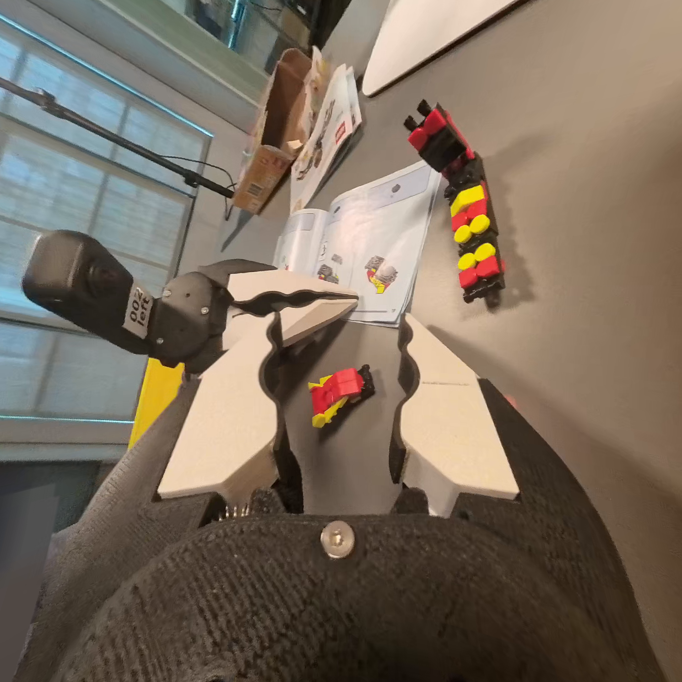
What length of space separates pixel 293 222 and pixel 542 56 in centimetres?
21.9

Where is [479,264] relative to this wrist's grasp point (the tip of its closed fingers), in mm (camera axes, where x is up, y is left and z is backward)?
(19, -59, 31)

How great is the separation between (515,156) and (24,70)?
398.3 centimetres

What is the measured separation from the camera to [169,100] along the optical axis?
2.791 meters

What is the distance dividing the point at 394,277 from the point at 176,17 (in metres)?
3.880

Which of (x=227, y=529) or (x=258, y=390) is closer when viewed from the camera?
(x=227, y=529)

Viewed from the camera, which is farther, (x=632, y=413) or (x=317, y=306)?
(x=317, y=306)

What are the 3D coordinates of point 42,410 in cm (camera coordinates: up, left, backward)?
(-56.2, 240.5, -230.5)

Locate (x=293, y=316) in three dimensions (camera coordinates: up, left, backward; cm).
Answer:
(1.7, 3.3, -20.0)

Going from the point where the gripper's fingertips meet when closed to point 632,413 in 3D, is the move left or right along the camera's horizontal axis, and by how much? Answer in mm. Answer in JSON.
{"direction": "right", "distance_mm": 85}

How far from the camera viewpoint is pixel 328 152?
0.288 m

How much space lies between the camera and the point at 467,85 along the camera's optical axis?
164 mm

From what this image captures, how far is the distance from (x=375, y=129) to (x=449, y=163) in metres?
0.133

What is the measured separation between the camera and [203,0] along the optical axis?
101.19 inches

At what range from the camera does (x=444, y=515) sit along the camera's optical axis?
0.067 m

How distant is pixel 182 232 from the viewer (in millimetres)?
2826

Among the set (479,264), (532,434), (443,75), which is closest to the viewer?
(532,434)

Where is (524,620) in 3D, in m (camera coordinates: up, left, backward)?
(-0.040, -0.027, -0.041)

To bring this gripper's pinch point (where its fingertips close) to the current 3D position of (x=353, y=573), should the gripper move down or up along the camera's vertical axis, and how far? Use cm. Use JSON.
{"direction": "down", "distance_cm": 5.1}

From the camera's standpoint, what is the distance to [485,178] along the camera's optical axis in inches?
5.52

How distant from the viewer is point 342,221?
239mm

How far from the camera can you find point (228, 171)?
3079 millimetres

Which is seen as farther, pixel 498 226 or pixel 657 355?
pixel 498 226

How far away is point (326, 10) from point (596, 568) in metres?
4.712

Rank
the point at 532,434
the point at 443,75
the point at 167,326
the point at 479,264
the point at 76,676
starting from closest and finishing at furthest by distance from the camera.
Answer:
the point at 76,676
the point at 532,434
the point at 479,264
the point at 443,75
the point at 167,326

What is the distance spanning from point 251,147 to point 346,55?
0.179 metres

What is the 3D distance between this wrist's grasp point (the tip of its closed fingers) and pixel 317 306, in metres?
0.049
